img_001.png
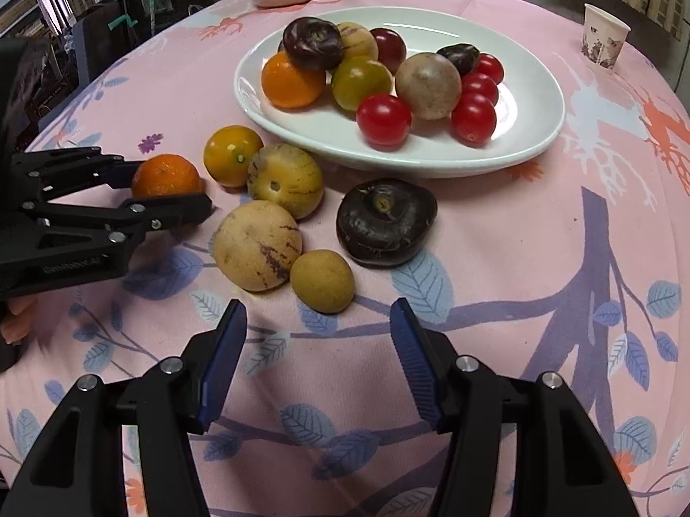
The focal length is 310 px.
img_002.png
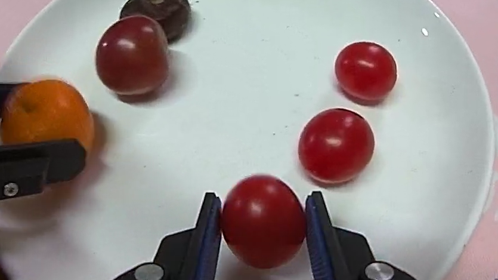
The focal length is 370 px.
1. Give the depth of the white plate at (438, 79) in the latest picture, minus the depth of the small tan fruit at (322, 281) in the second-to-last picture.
5.5 cm
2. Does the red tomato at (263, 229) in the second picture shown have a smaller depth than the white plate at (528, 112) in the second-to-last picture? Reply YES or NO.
YES
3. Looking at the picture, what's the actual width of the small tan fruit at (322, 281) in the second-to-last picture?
3.0 cm
